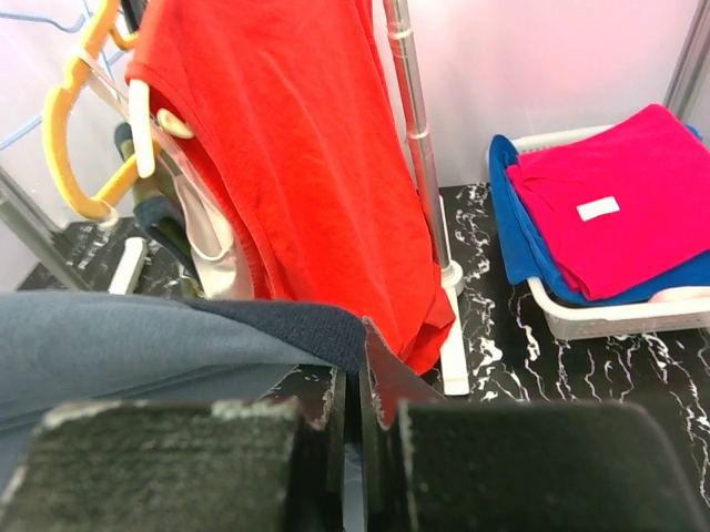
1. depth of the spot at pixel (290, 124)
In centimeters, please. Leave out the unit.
35.3
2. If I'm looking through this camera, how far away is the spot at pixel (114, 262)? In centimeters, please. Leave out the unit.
81.5
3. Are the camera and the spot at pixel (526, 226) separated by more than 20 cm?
yes
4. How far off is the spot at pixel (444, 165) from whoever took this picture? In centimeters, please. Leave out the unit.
77.0
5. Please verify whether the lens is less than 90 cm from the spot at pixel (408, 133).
yes
